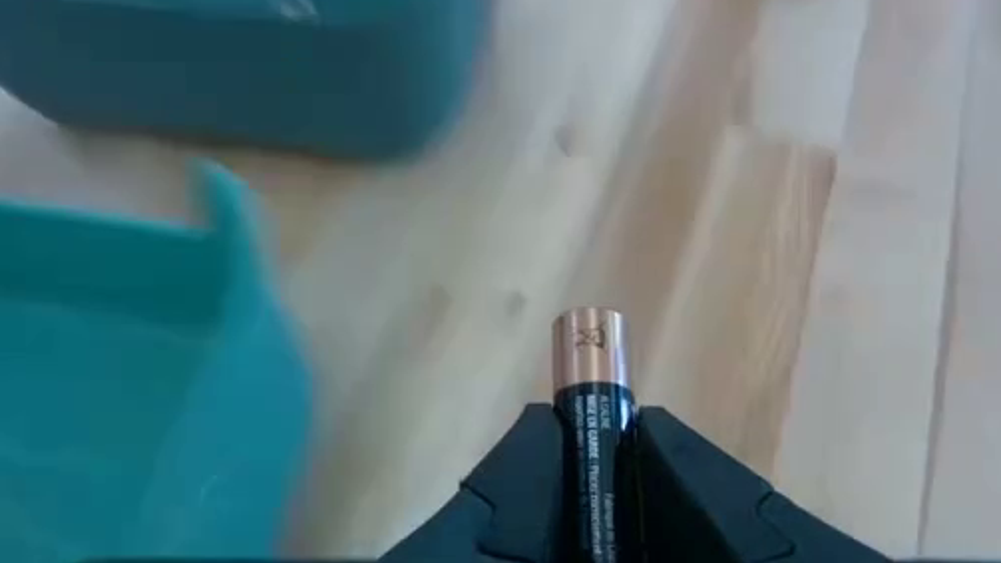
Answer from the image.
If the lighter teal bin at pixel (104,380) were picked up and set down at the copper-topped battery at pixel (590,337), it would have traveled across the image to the right.
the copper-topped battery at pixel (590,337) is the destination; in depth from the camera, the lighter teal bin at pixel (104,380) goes closer
